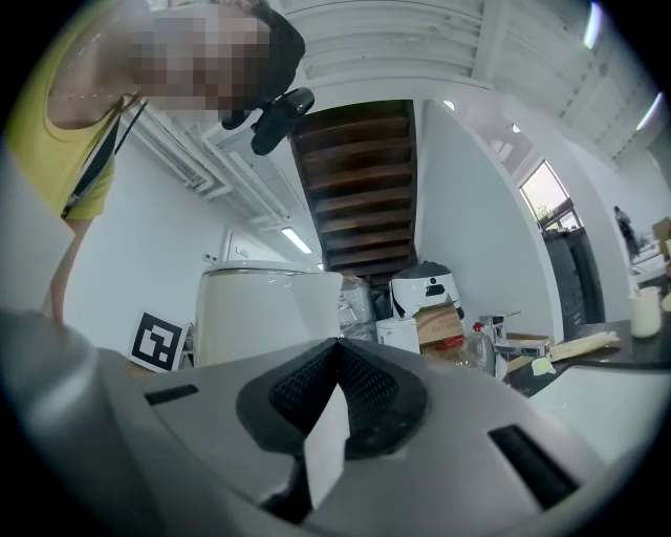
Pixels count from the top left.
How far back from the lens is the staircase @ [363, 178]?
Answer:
The staircase @ [363, 178] sits about 159.7cm away.
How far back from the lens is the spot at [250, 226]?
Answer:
The spot at [250, 226] sits about 268.6cm away.
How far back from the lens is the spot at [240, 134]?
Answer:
The spot at [240, 134] sits about 131.8cm away.
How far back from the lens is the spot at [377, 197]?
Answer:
The spot at [377, 197] sits about 174.2cm away.
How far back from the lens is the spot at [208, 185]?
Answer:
The spot at [208, 185] sits about 153.4cm away.
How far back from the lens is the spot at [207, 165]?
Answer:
The spot at [207, 165] sits about 128.8cm away.
